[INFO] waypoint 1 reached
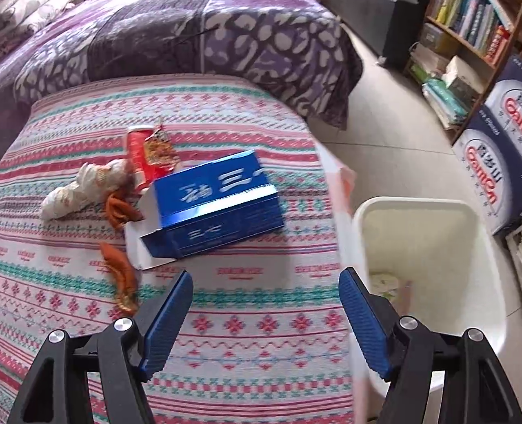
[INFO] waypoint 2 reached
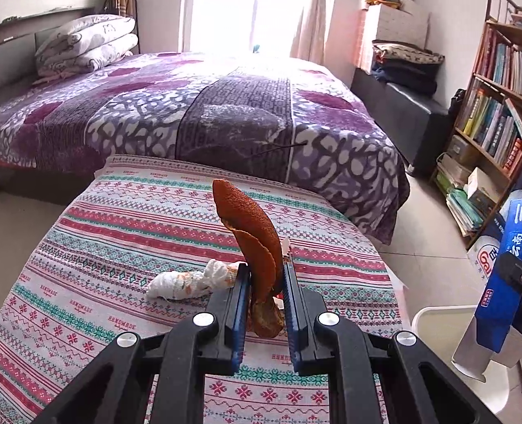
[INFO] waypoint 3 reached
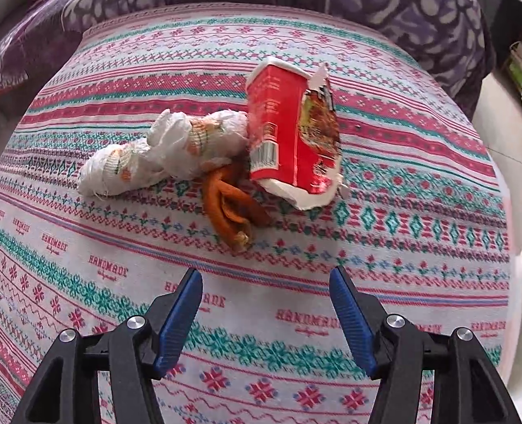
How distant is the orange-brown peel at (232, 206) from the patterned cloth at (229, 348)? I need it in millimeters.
Roughly 82mm
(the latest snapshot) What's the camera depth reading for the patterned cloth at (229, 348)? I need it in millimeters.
Roughly 129mm
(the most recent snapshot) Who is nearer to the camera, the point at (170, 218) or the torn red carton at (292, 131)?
The torn red carton at (292, 131)
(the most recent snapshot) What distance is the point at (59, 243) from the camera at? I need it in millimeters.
Roughly 158mm
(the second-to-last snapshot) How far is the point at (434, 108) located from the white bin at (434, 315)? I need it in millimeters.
Roughly 1136mm
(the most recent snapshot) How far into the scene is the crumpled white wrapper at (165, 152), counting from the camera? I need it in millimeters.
Roughly 137mm
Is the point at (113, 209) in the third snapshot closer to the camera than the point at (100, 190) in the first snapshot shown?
Yep
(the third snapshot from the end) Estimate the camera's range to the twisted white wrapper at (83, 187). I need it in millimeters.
Roughly 221mm
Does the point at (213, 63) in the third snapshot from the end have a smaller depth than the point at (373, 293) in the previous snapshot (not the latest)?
Nope
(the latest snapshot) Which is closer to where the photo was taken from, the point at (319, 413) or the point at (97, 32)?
The point at (319, 413)
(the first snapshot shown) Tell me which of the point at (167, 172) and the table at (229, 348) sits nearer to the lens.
The table at (229, 348)
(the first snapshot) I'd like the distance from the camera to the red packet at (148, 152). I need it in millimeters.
Roughly 224mm
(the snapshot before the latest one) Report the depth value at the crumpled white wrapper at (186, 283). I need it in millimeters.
Roughly 291mm
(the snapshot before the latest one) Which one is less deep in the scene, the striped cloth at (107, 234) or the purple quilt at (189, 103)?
The striped cloth
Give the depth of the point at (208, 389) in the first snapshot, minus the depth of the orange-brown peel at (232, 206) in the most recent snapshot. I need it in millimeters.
27mm
